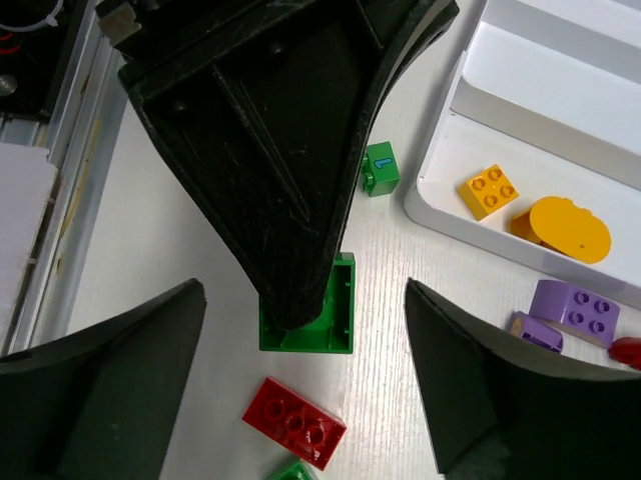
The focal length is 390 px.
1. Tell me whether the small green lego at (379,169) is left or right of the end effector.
Right, judging by the image.
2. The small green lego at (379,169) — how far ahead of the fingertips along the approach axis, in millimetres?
Approximately 149 mm.
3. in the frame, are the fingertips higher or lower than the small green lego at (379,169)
In the frame, the fingertips appear lower than the small green lego at (379,169).
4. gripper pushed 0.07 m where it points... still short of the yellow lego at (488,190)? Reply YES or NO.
YES.
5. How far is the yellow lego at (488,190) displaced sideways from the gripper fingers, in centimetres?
For the yellow lego at (488,190): 13.6 cm to the right.
